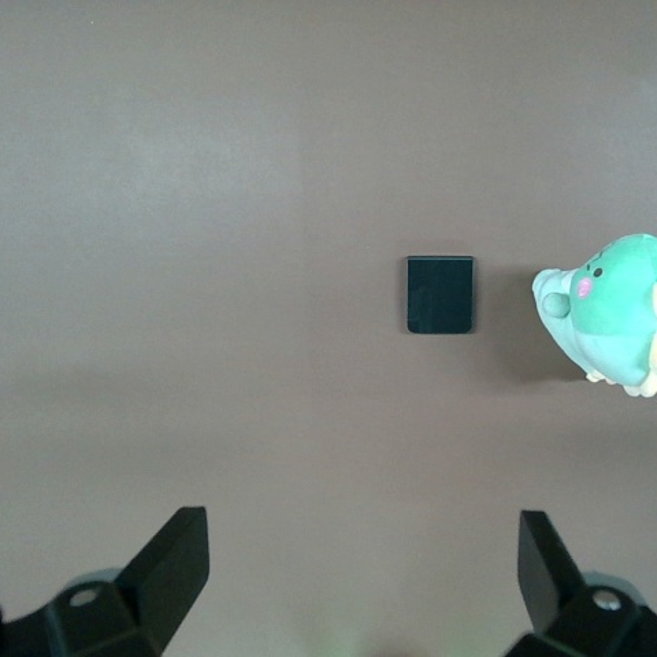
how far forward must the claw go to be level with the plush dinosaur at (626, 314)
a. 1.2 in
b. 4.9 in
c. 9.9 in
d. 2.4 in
c. 9.9 in
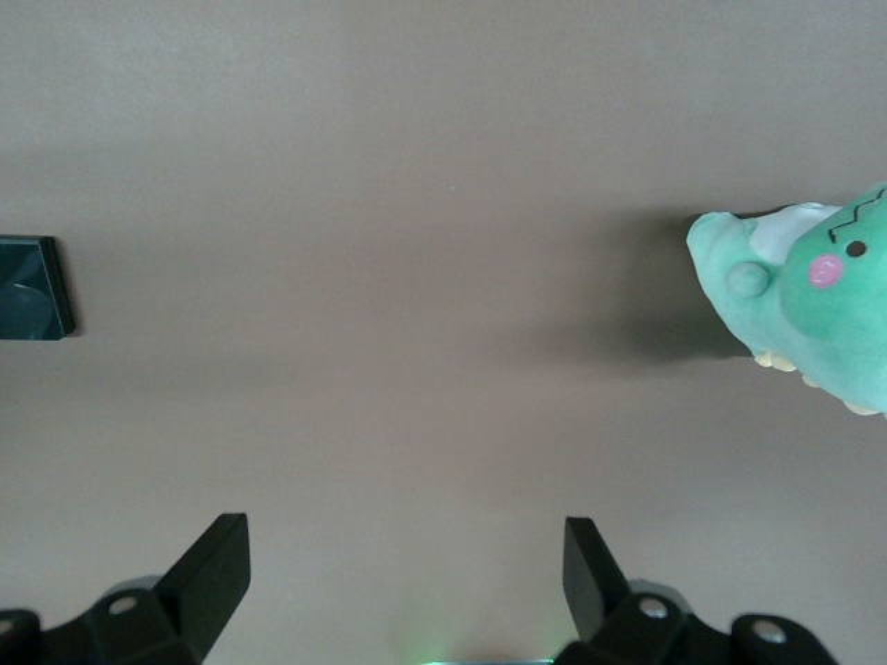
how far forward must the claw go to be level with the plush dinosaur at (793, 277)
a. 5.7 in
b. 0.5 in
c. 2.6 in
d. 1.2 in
a. 5.7 in
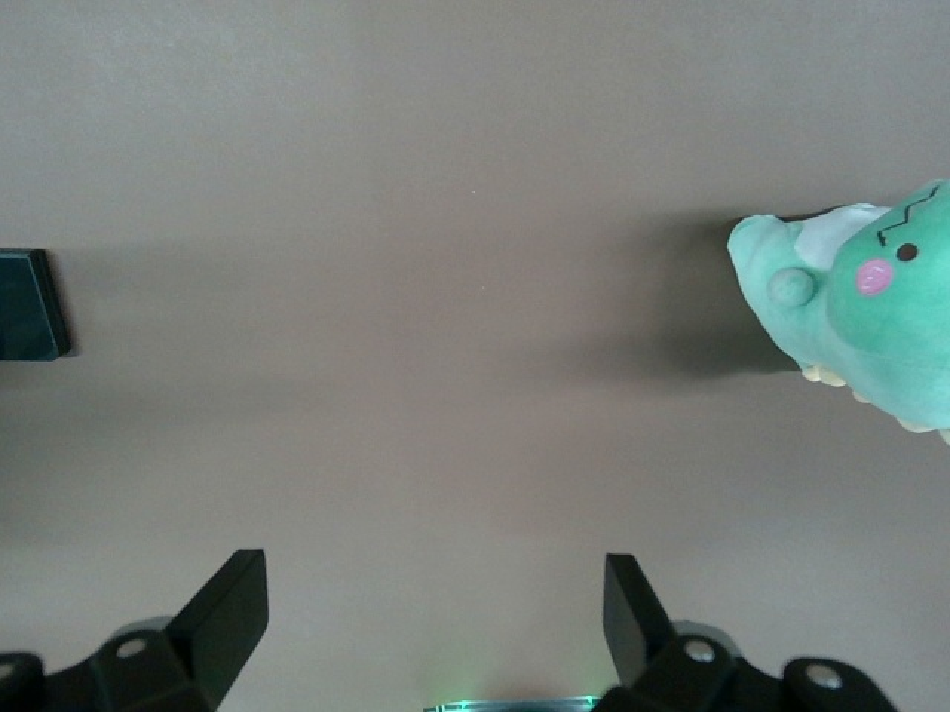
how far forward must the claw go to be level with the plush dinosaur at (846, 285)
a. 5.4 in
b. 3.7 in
a. 5.4 in
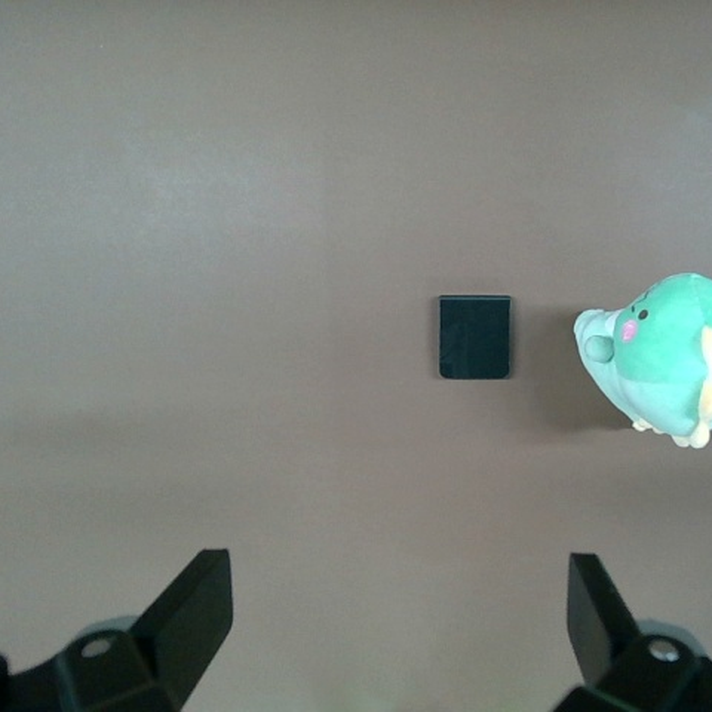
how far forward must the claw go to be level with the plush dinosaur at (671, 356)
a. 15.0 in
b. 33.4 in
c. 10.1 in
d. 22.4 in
c. 10.1 in
